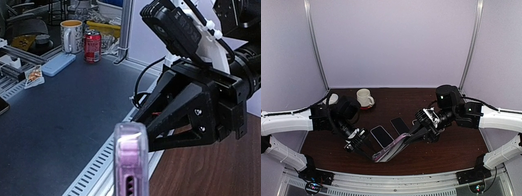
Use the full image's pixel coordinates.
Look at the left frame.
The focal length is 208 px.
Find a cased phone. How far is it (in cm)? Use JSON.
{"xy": [129, 165], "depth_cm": 5.9}
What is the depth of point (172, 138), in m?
0.194
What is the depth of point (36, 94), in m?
0.572
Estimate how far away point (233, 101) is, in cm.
16.4
